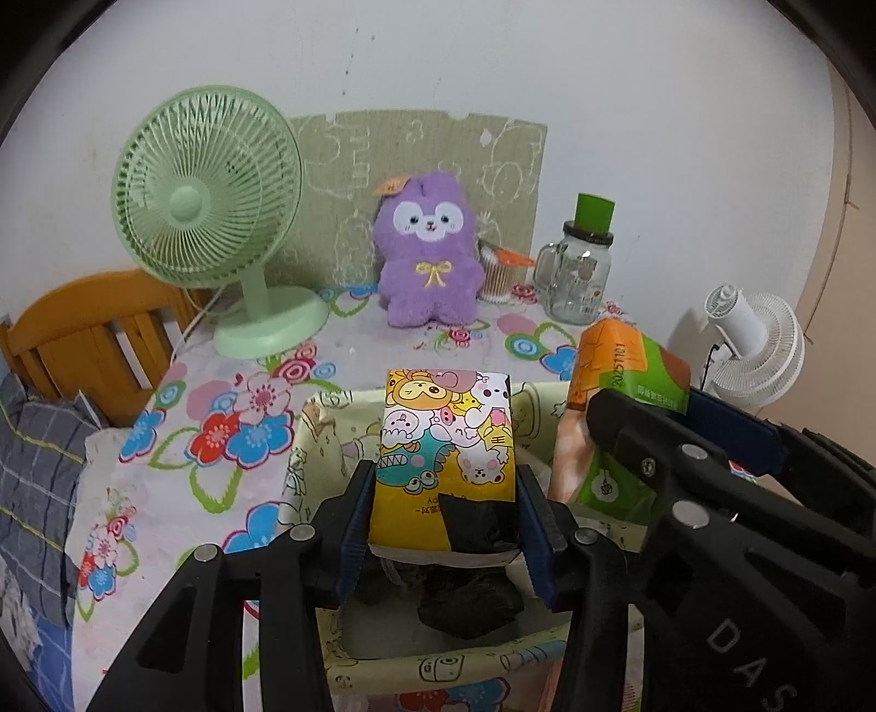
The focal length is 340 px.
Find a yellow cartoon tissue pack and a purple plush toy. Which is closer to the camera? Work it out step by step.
Yellow cartoon tissue pack: pixel (445, 465), depth ≈ 10.5 cm
Purple plush toy: pixel (424, 228), depth ≈ 39.0 cm
Compare the depths: 10.5 < 39.0
Closer to the camera: yellow cartoon tissue pack
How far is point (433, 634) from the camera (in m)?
0.166
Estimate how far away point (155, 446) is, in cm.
25.5
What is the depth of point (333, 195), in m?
0.425
